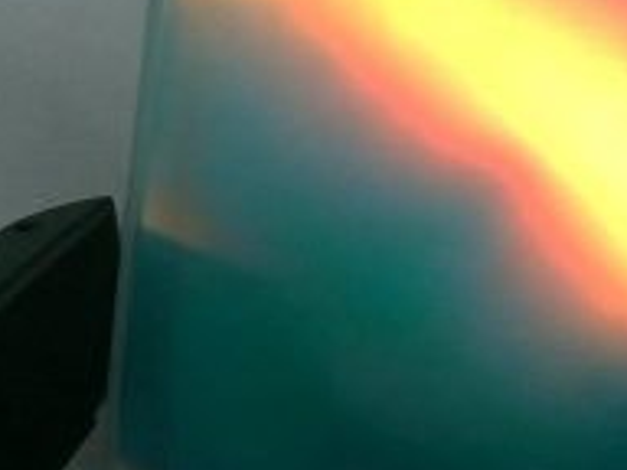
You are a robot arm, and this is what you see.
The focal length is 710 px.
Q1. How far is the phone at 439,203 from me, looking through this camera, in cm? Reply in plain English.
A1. The distance between the lens and the phone at 439,203 is 8.3 cm.

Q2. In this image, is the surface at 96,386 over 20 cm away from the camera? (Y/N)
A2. N.

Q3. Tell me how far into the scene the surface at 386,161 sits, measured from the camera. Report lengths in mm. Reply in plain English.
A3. From where the picture was taken, the surface at 386,161 is about 84 mm away.

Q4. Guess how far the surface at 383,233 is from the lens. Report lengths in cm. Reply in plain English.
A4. The surface at 383,233 has a depth from the camera of 8.4 cm.

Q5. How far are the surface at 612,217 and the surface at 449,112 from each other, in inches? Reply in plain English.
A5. Between the surface at 612,217 and the surface at 449,112, the distance is 0.9 in.

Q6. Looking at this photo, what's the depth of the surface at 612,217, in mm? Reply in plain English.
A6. The surface at 612,217 has a depth from the camera of 80 mm.

